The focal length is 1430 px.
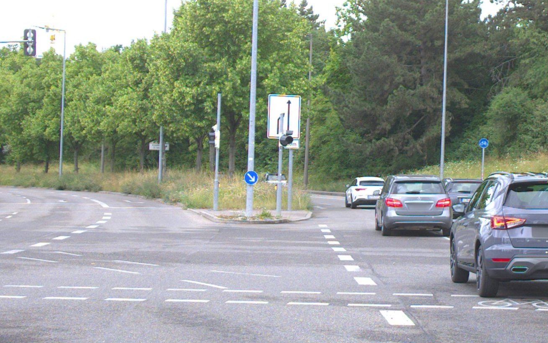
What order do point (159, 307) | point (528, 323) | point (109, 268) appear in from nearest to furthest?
point (528, 323)
point (159, 307)
point (109, 268)

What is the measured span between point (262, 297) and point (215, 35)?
154ft

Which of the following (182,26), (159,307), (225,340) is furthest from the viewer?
(182,26)

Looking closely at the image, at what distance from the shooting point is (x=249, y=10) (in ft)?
204

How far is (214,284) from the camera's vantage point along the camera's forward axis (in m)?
18.9

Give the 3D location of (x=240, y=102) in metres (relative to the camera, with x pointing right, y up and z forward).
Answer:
(-1.42, 2.90, 61.24)

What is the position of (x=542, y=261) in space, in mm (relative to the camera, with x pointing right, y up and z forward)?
(3045, -1013, 16205)

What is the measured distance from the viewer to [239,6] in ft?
205

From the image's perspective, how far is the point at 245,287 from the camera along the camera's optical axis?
18.7 metres

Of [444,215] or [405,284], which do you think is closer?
[405,284]

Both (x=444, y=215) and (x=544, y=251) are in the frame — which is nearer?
(x=544, y=251)

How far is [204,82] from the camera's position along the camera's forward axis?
61.3m

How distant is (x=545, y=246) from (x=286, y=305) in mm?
3016

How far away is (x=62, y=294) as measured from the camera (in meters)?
17.2

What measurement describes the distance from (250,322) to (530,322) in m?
2.89

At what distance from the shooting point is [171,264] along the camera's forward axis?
23499 mm

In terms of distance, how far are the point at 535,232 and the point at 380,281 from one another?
4.23 m

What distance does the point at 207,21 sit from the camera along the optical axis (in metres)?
63.3

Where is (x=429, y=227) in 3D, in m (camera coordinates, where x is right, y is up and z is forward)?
(3.80, -1.37, 34.99)

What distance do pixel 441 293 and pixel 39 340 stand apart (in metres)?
7.19

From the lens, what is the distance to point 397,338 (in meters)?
12.9

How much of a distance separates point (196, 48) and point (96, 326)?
4823 cm

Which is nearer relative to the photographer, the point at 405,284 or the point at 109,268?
the point at 405,284
